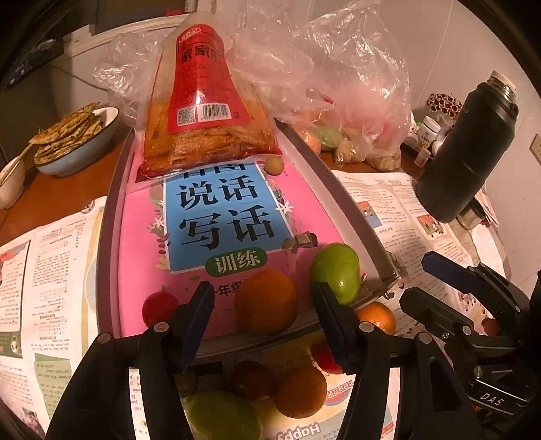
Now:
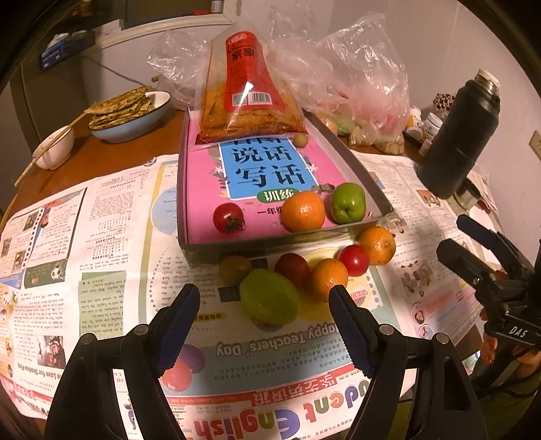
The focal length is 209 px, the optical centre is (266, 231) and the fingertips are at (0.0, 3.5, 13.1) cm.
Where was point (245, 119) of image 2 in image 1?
[195, 143]
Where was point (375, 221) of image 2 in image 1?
[372, 295]
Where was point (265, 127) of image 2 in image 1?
[223, 151]
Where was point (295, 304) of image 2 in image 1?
[255, 432]
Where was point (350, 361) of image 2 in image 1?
out of view
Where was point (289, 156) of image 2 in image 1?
[255, 191]
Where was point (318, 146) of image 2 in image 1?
[294, 171]
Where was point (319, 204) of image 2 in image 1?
[288, 288]
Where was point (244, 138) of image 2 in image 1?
[197, 168]
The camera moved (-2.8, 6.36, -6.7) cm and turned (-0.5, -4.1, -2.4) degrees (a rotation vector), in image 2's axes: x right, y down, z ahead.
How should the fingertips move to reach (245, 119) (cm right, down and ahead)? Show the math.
In image 1: (195, 143)
Lens distortion: too large to triangulate
Depth by eye ~ 27.6 cm
Right of the camera ~ -3.0 cm
Down from the camera ~ -16.5 cm
From the fingertips = (right, down, depth) - fingertips = (-3.0, -16.5, 27.6) - (0.0, 3.5, 13.1) = (-3.0, -20.0, 14.5) cm
Between the fingers? no
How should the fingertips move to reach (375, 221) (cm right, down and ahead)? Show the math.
In image 1: (372, 295)
Lens distortion: too large to triangulate
Depth by eye ~ 19.5 cm
Right of the camera ~ 11.3 cm
Down from the camera ~ -1.1 cm
From the fingertips = (right, down, depth) - fingertips = (11.3, -1.1, 19.5) - (0.0, 3.5, 13.1) = (11.3, -4.6, 6.4) cm
Between the fingers? no
